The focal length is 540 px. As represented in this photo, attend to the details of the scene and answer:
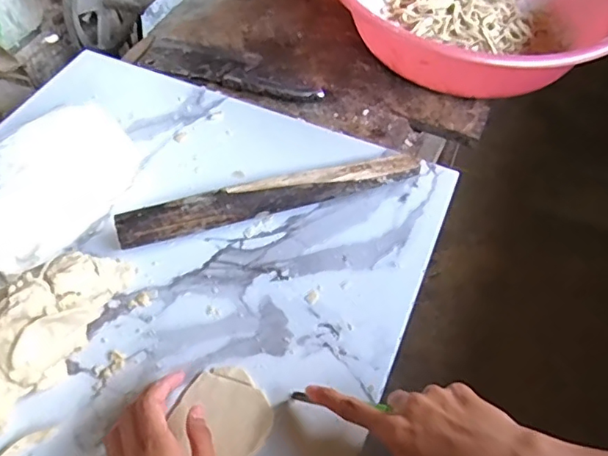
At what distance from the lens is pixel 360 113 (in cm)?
66.1

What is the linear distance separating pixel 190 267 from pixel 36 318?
0.137m

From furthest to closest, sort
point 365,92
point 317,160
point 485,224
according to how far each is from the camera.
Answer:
point 485,224 → point 365,92 → point 317,160

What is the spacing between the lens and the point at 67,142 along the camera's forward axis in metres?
0.539

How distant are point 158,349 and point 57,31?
30.16 inches

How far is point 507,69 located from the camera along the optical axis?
0.561 metres

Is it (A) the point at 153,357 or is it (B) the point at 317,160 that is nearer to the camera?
(A) the point at 153,357

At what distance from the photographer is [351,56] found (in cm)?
72.2

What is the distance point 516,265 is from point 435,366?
0.383m

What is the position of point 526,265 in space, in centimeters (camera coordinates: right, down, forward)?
(65.6, 10.9, 156.9)

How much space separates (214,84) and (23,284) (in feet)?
1.146

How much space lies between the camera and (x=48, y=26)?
1004 mm

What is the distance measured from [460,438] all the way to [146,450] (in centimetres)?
20.6

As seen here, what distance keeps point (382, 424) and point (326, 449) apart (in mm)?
80

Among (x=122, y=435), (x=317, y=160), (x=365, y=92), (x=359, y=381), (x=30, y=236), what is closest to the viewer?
(x=122, y=435)

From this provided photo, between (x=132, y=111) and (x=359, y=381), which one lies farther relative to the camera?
(x=132, y=111)

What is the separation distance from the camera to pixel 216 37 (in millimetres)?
743

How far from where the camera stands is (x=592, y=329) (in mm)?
1480

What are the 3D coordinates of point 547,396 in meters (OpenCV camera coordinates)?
(0.683, 0.470, 1.511)

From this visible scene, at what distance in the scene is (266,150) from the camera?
613mm

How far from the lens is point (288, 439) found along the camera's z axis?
1.422 ft

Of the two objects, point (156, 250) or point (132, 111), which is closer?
point (156, 250)

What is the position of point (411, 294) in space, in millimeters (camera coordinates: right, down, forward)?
(101, 62, 507)
